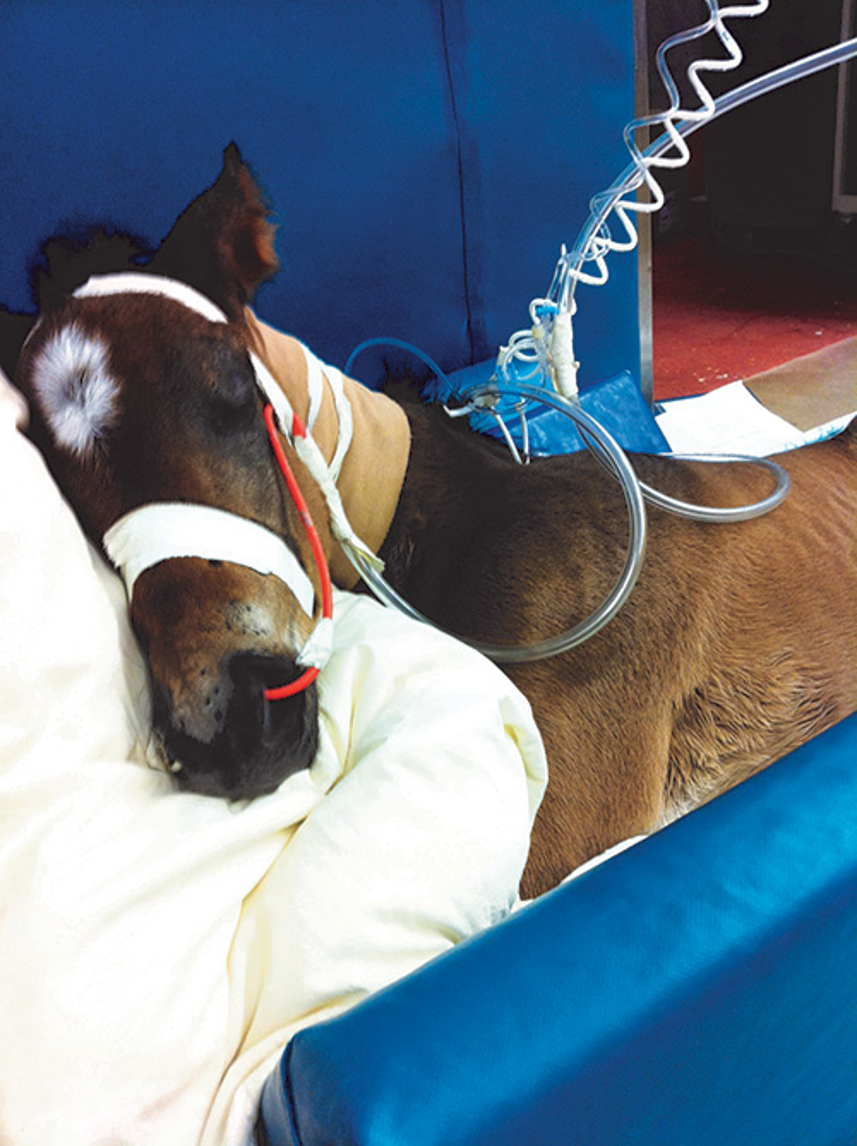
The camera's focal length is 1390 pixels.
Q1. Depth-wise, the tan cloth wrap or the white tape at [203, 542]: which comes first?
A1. white tape

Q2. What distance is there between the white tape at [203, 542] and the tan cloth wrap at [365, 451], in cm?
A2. 22.2

